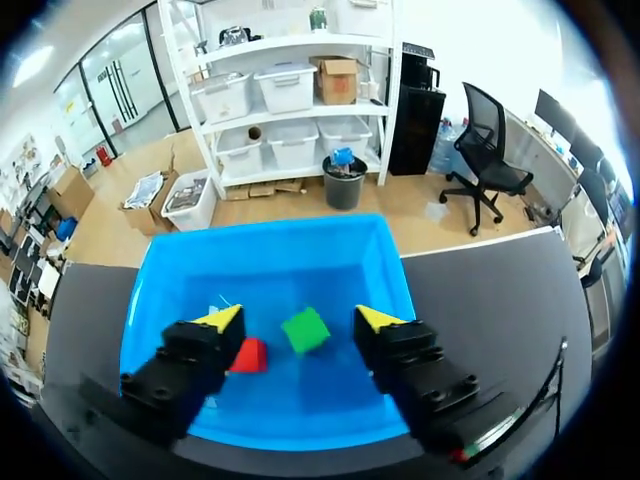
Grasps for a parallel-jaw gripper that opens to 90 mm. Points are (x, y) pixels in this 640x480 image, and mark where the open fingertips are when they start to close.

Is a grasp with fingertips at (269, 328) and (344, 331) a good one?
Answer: Yes

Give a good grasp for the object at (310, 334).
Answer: [[280, 347], [332, 321]]

